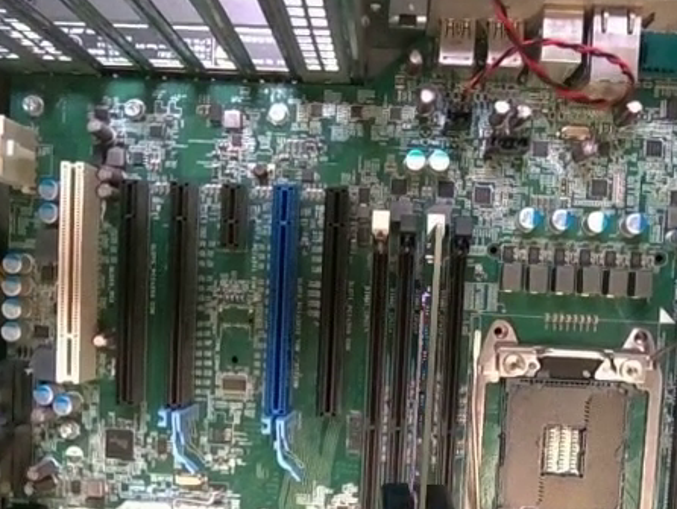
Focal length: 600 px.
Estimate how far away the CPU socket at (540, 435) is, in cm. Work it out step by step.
Real span ≈ 7.5 cm
Opposite edges: (472, 431), (657, 444)
Span in pixels = sqrt((657 - 472)^2 + (444 - 431)^2) = 185 px
Distance = focal length * real span / span in pixels = 600 * 7.5 / 185 = 24.3 cm
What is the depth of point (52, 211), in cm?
23.5
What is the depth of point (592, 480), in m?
0.242
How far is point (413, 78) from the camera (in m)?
0.237
